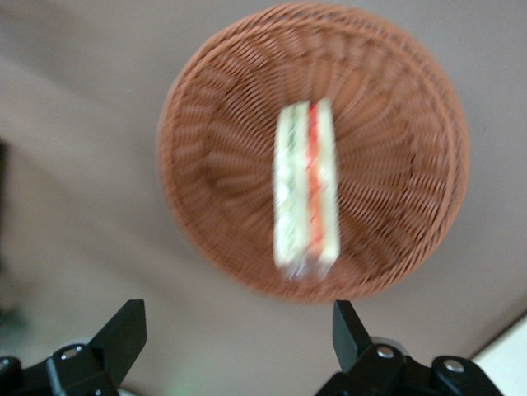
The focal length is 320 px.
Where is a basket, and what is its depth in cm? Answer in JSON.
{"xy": [207, 140], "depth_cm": 35.5}
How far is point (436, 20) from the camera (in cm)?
28.2
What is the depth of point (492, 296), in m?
0.368
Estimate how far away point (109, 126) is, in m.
0.392
